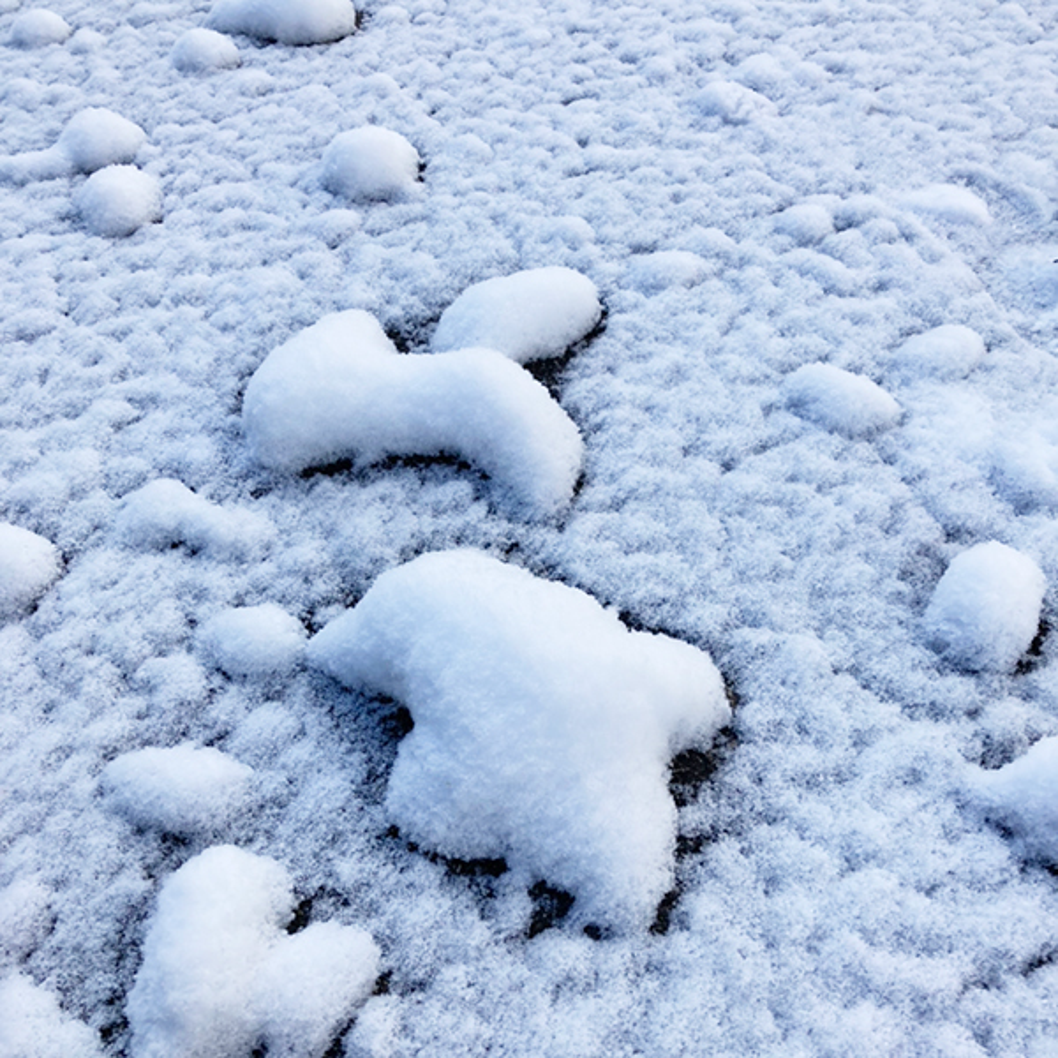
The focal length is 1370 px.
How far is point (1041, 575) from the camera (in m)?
0.49
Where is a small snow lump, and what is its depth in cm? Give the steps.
Position in the image: (522, 314)
Endpoints: (434, 332), (598, 300)
Size in the image = sqrt((598 - 434)^2 + (332 - 300)^2) = 167 px
True size: about 7.1 cm
Distance = focal length * true size / size in the image = 1370 * 7.1 / 167 = 58.2 cm
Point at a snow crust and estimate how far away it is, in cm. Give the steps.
Position in the image: (531, 725)
Endpoints: (372, 588), (672, 849)
Size in the image = sqrt((672 - 372)^2 + (849 - 588)^2) = 398 px
True size: about 12.9 cm
Distance = focal length * true size / size in the image = 1370 * 12.9 / 398 = 44.4 cm
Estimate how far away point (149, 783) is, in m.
0.45
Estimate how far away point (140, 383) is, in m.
0.58
